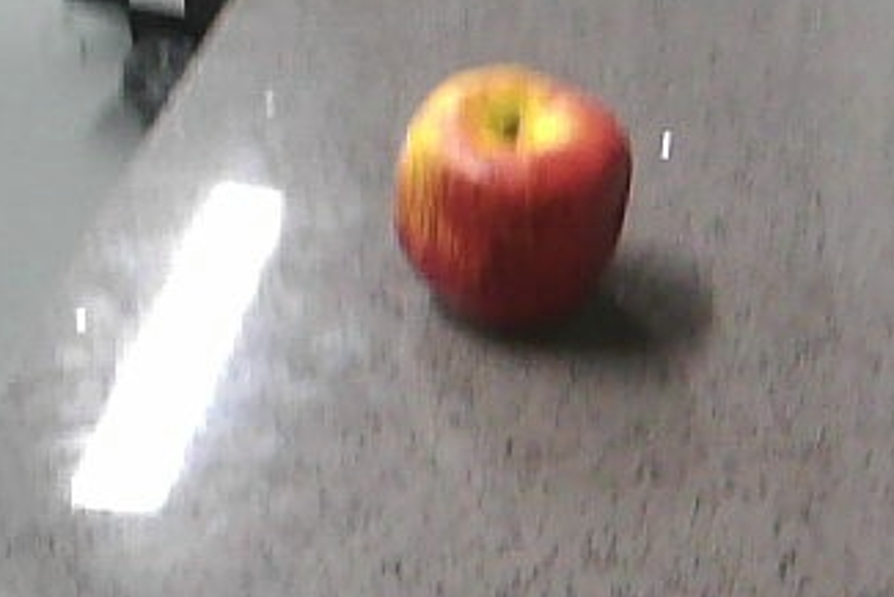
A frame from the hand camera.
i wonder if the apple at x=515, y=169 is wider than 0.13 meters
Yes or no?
no

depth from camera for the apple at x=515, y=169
Close to 38.7 centimeters.

